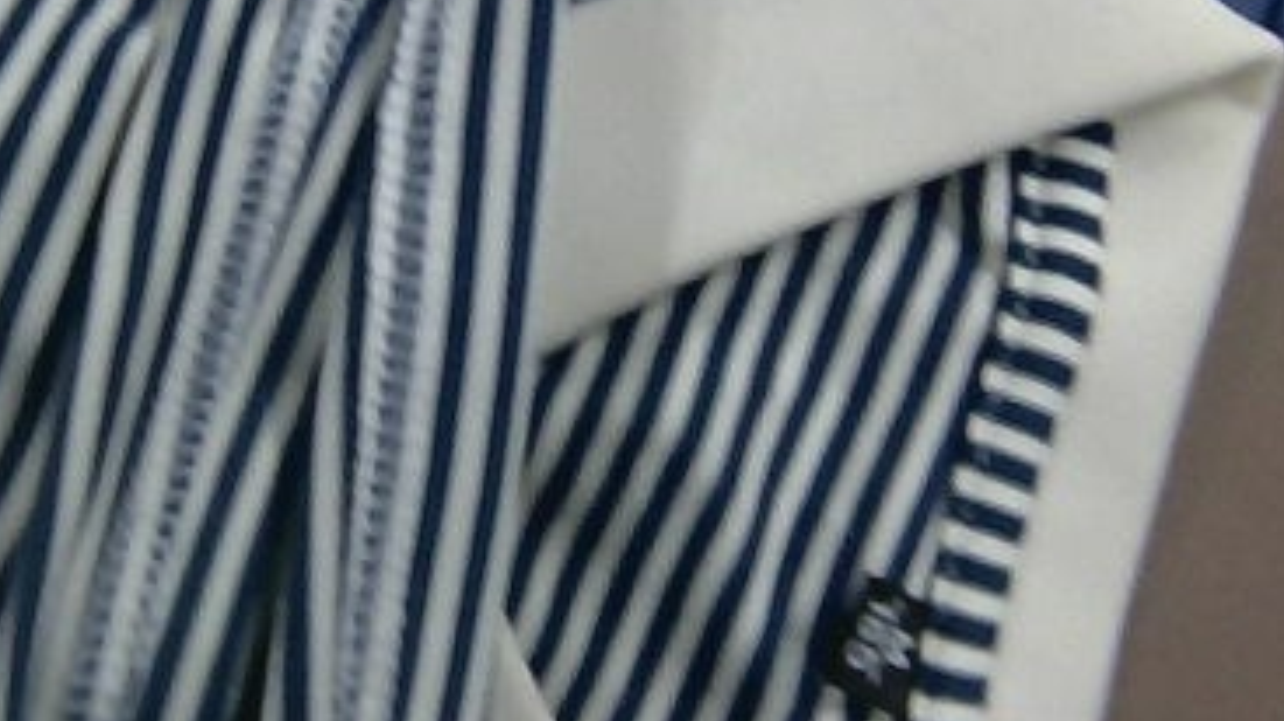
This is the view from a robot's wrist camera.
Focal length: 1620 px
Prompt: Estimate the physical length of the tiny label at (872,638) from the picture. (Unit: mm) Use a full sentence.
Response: The estimated length of the tiny label at (872,638) is 15 mm.

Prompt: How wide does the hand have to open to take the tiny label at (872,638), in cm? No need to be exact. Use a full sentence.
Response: The width across the tiny label at (872,638) works out to 1 cm.

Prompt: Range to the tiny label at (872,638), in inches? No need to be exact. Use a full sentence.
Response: The camera is separated from the tiny label at (872,638) by 8 in.

